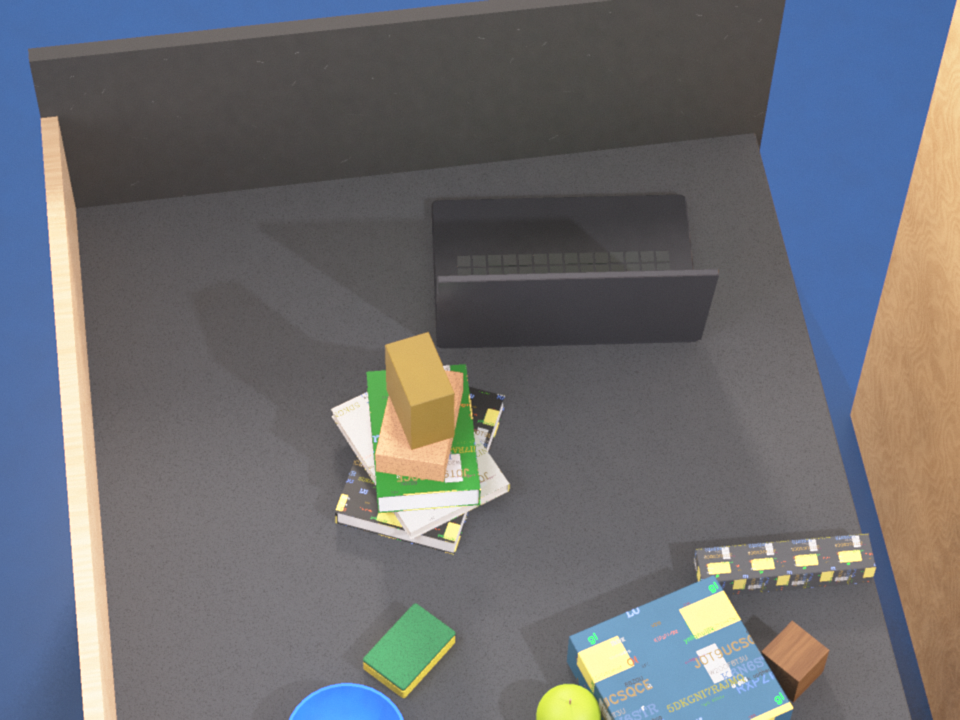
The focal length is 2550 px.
sensor-to-cube at [795, 660] distance: 2.82 m.
depth to the box at [787, 564]: 2.90 m.
the sponge at [409, 650] z-depth: 2.85 m.
distance from the surface at [675, 648] to the surface at [527, 228]: 0.63 m.
depth at the laptop at [567, 249]: 3.17 m.
